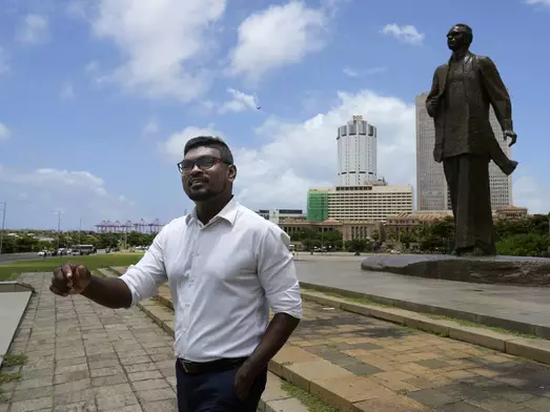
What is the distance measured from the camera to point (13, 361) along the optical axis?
15.8 feet

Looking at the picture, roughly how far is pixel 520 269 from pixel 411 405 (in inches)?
242

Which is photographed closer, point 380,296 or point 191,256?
point 191,256

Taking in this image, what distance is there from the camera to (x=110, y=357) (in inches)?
197

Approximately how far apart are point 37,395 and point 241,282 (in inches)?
121

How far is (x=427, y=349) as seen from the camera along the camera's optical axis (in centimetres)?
440

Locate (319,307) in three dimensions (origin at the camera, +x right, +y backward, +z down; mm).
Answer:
(702, -7274, 1614)

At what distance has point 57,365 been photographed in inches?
185

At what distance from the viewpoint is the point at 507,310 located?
538 centimetres

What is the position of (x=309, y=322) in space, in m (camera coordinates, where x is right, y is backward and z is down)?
(0.45, -5.99, 1.52)

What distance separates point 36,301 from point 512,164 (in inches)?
404

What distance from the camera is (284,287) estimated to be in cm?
167

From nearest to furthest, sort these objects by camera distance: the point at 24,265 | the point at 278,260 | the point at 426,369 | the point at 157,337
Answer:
the point at 278,260
the point at 426,369
the point at 157,337
the point at 24,265

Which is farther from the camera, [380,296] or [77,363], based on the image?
[380,296]

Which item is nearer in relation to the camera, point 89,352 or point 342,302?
point 89,352

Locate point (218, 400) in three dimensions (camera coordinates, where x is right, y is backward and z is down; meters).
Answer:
(-0.20, -1.62, 0.69)

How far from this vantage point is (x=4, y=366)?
4.63m

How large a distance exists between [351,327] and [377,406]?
2.83 meters

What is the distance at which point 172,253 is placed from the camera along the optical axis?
187 cm

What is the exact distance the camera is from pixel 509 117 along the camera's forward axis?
908cm

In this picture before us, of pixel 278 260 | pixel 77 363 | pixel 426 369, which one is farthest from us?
pixel 77 363

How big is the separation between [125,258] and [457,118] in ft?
79.3

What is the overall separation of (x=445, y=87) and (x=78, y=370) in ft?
28.1
